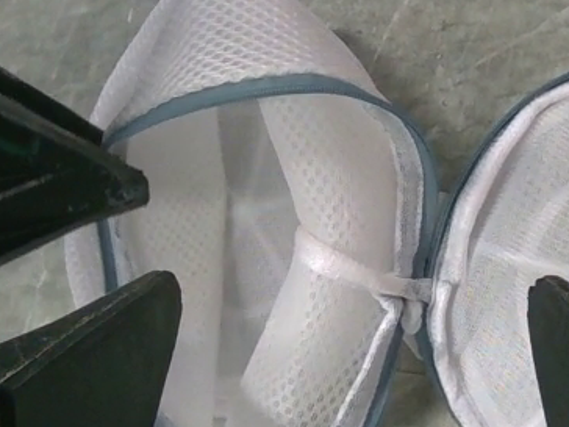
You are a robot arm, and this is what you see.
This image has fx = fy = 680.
Measured from the camera, the closer of the spot at (100,302) and the spot at (321,385) is the spot at (100,302).
The spot at (430,333) is at a depth of 233 mm.
Of the spot at (449,423) and the spot at (25,351), the one in front from the camera's view is the spot at (25,351).
